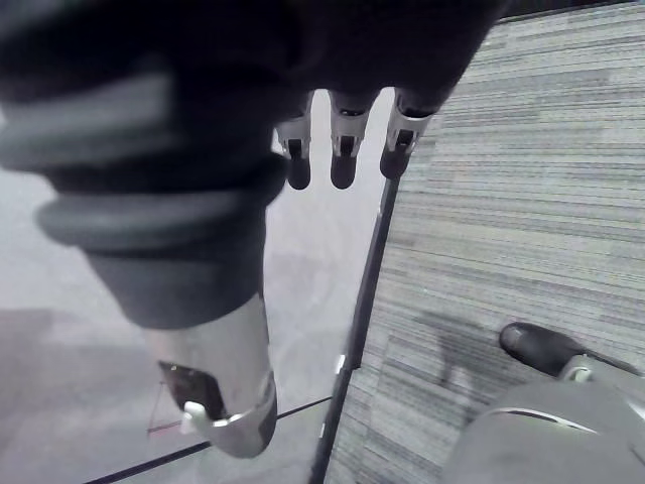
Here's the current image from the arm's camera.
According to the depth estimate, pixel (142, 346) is 13.5 in from the camera.
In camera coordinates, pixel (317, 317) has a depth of 24.1 in.
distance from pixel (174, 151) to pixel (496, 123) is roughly 31.6 in
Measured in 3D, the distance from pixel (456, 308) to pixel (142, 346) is 22.9 in.
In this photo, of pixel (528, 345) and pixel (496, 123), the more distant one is pixel (496, 123).
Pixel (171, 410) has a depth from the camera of 15.0 in.
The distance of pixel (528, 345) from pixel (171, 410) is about 23.9 in.
